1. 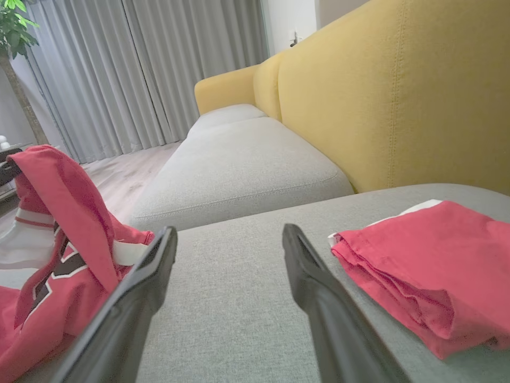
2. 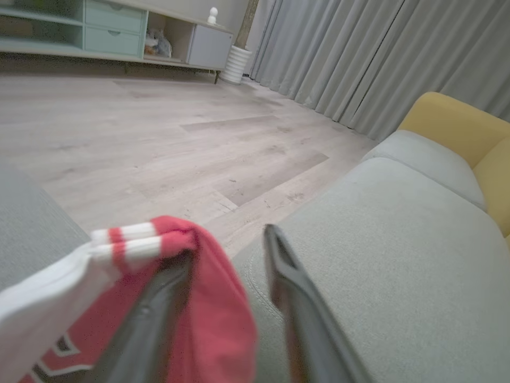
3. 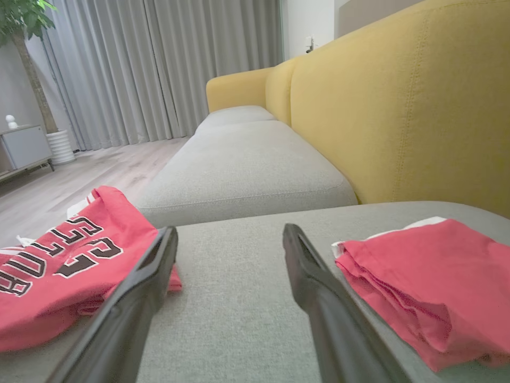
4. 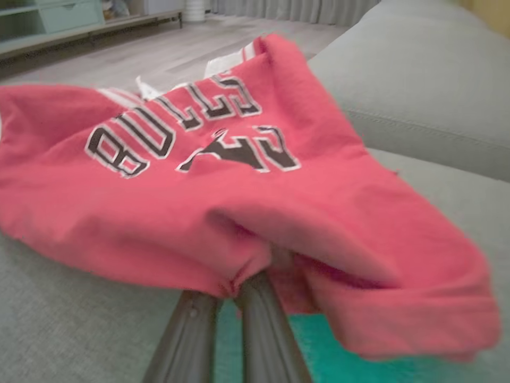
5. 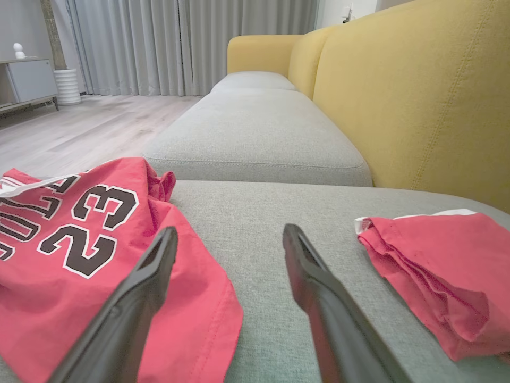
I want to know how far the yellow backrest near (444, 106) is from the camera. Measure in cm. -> 48.8 cm
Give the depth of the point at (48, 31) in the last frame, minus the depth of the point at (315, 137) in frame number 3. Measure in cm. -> 157.0 cm
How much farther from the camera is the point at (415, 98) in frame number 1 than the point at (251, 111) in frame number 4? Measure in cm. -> 24.5 cm
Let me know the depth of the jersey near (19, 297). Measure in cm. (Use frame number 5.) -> 15.7 cm
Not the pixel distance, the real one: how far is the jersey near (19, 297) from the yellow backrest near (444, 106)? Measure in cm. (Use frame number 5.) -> 62.7 cm
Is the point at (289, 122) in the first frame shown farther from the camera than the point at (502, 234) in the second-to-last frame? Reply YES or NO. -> YES
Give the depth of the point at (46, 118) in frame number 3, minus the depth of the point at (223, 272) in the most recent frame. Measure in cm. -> 256.2 cm
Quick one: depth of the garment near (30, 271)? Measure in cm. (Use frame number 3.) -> 29.4 cm
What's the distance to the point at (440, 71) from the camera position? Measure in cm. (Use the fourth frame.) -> 49.8 cm
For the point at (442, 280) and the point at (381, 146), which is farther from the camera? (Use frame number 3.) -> the point at (381, 146)
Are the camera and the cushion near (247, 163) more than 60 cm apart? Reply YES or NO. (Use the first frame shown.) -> YES
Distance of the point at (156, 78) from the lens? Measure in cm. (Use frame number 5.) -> 339.7 cm
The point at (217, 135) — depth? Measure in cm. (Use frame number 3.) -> 119.8 cm
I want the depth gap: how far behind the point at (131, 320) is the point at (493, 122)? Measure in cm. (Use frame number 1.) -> 44.6 cm
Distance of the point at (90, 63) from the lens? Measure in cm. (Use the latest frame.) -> 329.6 cm
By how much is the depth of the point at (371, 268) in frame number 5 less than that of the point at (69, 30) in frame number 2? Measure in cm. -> 136.8 cm
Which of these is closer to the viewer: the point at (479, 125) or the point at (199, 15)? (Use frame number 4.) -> the point at (479, 125)
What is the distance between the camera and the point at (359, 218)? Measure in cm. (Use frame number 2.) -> 61.9 cm
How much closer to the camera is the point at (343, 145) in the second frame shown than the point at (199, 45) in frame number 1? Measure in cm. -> 71.8 cm
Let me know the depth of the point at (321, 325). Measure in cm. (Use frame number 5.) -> 7.1 cm
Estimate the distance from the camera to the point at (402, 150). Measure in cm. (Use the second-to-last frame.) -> 41.9 cm
